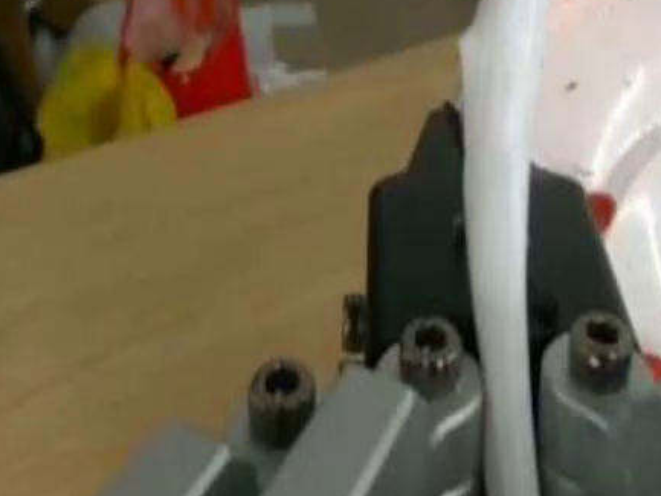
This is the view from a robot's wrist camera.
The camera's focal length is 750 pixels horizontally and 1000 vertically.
The point at (261, 200) is how far from the camera?
Options: 99.7 centimetres | 60.7 centimetres | 37.0 centimetres | 163.7 centimetres
=> 60.7 centimetres
Is the point at (324, 284) set back farther from the camera than the point at (385, 86)?
Options: Yes | No
=> No
What is the Euclidean distance between the point at (261, 200) and the point at (121, 228)?
Options: 33.5 centimetres | 23.0 centimetres | 10.8 centimetres | 15.8 centimetres
=> 10.8 centimetres
how far is the point at (385, 86) from the point at (180, 238) in real life
Options: 46.5 centimetres | 21.5 centimetres | 9.9 centimetres | 4.6 centimetres
=> 21.5 centimetres
Taking depth into account, what's the distance between the point at (347, 240) and the point at (324, 284)?
Options: 7.9 centimetres | 16.7 centimetres | 1.8 centimetres | 3.7 centimetres
=> 3.7 centimetres
In this picture, how far from the camera is the point at (347, 240)?
Options: 173.2 centimetres | 101.0 centimetres | 34.4 centimetres | 58.9 centimetres
=> 58.9 centimetres
